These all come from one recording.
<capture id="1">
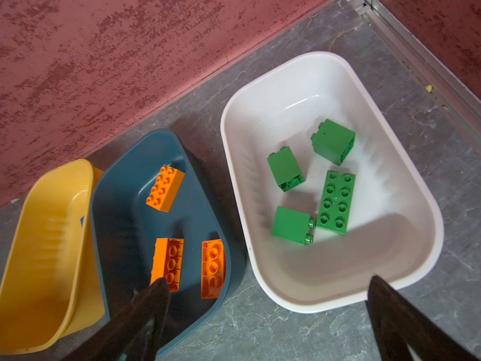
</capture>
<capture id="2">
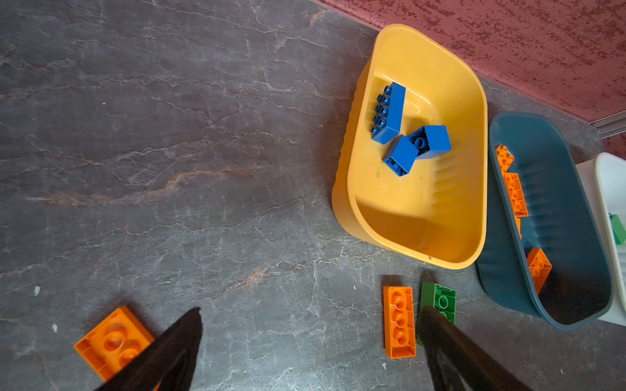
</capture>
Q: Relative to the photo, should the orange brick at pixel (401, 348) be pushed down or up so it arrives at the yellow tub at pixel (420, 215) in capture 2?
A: up
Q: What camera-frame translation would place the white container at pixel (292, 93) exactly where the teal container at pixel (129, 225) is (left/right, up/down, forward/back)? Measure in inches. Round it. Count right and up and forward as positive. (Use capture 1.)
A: -10, -7, 1
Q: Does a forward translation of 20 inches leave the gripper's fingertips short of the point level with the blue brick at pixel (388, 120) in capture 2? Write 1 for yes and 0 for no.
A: 0
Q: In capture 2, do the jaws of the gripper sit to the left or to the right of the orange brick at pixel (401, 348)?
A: left
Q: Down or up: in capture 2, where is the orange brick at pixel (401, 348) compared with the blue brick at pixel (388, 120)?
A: down
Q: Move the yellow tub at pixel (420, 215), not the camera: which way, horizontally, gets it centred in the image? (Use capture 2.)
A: left
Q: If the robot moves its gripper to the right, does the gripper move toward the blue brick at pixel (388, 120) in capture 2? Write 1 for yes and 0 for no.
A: 1
